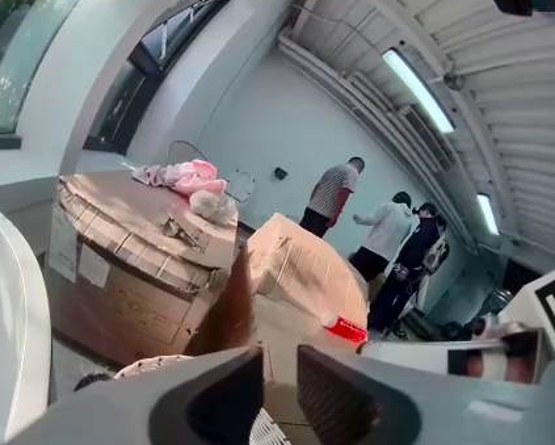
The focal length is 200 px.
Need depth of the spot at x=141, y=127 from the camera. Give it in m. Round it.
roughly 1.26 m

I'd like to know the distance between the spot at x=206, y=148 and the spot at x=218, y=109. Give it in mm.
roughly 697 mm

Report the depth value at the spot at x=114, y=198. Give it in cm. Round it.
roughly 44 cm

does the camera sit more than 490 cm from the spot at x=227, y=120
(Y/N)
N

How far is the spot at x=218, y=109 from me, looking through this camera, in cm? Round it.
roughly 215 cm

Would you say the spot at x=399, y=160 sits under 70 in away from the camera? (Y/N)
N

